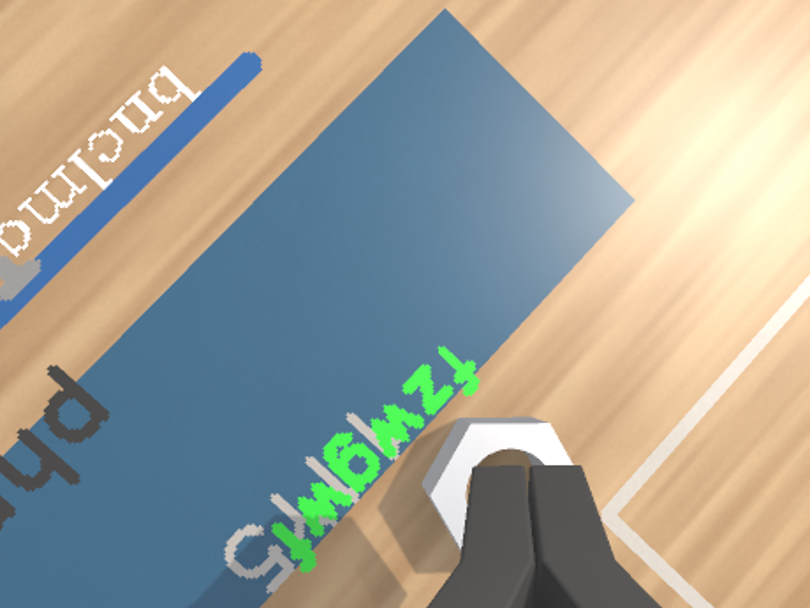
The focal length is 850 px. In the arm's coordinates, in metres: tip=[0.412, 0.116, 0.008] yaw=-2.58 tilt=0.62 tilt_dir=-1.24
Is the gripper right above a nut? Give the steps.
Nut: pixel (474, 446)
Spot straight below the gripper: (474, 479)
Error right in the image ≈ -0.003 m
Error up in the image ≈ 0.009 m
Image right, in the arm's axes = (cos(yaw), sin(yaw)) = (cos(-2.58), sin(-2.58)) = (-0.846, -0.533)
Image up, in the arm's axes = (-sin(yaw), cos(yaw)) = (0.533, -0.846)
Move = error right × image right + error up × image up = -0.003 × (-0.846, -0.533) + 0.009 × (0.533, -0.846) = (0.007, -0.006) m
New position = tip + move = (0.412, 0.116) + (0.007, -0.006) = (0.419, 0.110) m
Distance to move = √(0.007² + (-0.006)²) = 0.009 m
Lined up (within 0.02 m)? 0.009 < 0.02, so yes
